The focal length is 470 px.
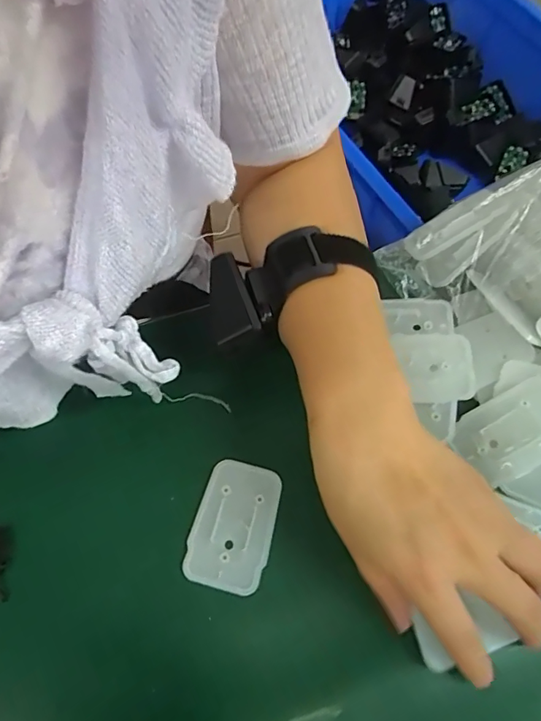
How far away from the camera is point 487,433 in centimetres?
28.6

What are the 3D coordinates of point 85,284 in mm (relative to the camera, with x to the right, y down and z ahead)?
(-75, -31, 192)

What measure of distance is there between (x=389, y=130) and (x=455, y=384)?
53.6 centimetres

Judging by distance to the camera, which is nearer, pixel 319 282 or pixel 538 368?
pixel 319 282

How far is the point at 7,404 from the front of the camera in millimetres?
214

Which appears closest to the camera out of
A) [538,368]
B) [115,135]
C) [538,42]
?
[115,135]

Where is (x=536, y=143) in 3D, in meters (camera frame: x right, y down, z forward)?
(0.363, -0.296, 0.648)

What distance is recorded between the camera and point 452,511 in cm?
21.4

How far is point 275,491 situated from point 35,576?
15.0cm

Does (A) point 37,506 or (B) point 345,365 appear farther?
(A) point 37,506

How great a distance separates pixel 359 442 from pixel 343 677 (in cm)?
14.0

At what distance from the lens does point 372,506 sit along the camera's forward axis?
0.212m

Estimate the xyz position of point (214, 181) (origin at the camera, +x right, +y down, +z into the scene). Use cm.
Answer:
(-2.5, -7.9, 21.0)

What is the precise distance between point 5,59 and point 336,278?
16.7cm

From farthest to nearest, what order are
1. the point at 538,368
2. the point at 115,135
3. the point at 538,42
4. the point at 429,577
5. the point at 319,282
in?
1. the point at 538,42
2. the point at 538,368
3. the point at 319,282
4. the point at 429,577
5. the point at 115,135

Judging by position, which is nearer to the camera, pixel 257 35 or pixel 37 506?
pixel 257 35

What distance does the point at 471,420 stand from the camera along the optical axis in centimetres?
29.2

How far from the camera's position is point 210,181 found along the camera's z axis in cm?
20.9

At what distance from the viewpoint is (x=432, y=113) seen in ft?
2.140

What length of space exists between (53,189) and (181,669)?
264 millimetres

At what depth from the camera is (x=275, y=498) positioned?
0.282 metres

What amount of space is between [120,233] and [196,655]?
0.242 meters

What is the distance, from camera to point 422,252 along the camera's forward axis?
335 mm
